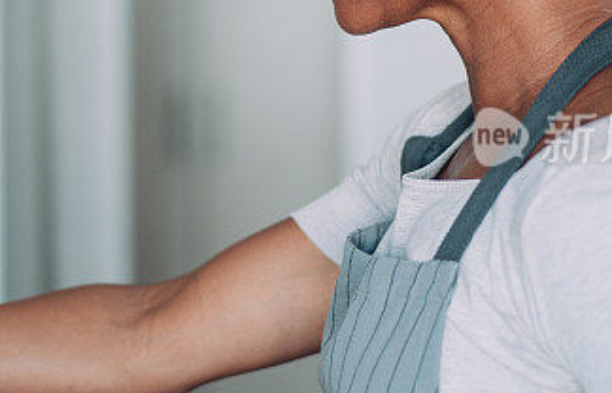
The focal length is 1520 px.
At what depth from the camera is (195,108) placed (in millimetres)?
3712

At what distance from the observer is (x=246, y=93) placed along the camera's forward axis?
3.71m

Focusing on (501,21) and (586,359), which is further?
(501,21)

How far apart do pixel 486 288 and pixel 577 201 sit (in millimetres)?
93

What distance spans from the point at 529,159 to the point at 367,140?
2272mm

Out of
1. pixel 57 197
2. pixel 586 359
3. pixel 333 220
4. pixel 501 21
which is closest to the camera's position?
pixel 586 359

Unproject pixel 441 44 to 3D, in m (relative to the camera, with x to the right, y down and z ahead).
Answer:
(0.28, -0.32, 3.24)

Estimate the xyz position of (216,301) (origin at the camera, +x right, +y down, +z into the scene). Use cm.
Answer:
(-8, 10, 138)

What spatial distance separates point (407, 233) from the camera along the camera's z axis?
3.74 ft

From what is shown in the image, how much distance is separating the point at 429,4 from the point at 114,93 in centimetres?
227

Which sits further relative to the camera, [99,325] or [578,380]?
[99,325]

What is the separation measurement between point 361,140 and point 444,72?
0.74ft

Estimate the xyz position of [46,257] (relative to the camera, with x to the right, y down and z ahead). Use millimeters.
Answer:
(-552, 132, 3204)

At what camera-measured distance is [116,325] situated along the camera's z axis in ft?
4.60

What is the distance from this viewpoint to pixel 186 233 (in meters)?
3.74

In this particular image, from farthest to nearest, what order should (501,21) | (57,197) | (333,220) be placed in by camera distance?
(57,197) → (333,220) → (501,21)

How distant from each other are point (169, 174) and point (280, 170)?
275mm

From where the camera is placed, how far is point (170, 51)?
3.68m

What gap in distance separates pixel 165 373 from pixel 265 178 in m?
2.36

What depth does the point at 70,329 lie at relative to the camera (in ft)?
4.57

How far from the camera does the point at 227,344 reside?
139cm

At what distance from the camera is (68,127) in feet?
10.8

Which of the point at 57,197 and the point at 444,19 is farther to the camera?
the point at 57,197
